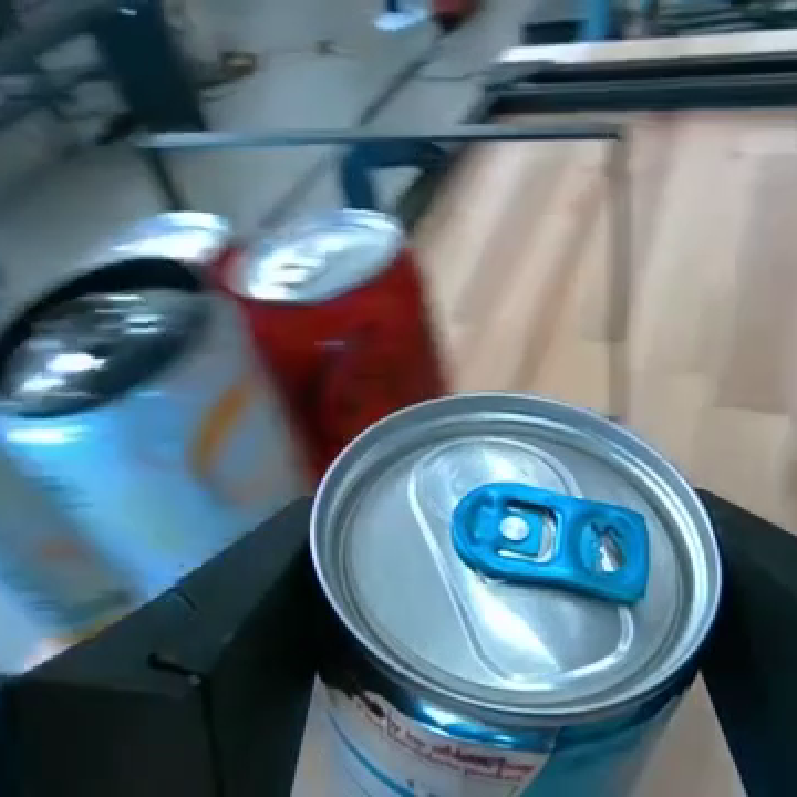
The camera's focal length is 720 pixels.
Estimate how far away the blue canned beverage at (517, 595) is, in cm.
8.3
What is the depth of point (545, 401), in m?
0.10
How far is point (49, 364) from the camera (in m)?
0.15
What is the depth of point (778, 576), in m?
0.08
